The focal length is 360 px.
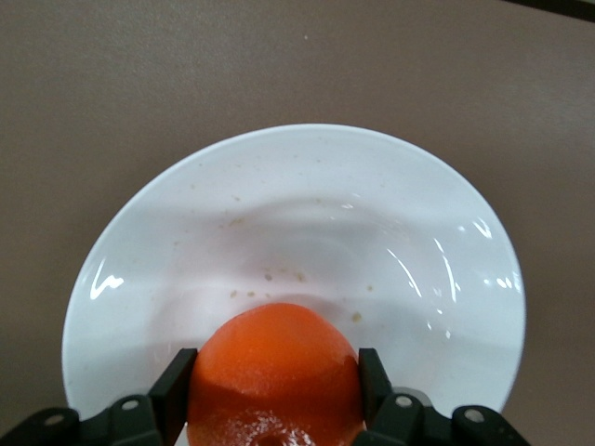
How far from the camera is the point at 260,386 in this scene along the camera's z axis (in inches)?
4.72

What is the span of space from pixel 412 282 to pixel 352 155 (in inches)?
3.17

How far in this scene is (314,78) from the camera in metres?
0.174

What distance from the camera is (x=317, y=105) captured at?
177 mm

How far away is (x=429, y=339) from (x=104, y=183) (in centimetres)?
18.7

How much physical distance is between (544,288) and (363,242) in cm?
12.7

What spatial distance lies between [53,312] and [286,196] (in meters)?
0.132

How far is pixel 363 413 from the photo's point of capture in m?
0.134

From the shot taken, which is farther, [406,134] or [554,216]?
[554,216]

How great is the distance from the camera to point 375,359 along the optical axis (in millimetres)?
144

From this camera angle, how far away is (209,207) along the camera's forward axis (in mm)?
164

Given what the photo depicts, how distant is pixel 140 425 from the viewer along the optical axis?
99 mm

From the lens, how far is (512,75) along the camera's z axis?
18.8 cm

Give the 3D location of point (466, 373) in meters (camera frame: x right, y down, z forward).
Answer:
(0.093, 0.082, 0.200)

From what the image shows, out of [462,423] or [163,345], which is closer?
[462,423]

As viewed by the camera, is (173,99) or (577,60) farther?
(577,60)

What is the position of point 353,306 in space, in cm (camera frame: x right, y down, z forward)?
(2.9, 4.3, 19.8)
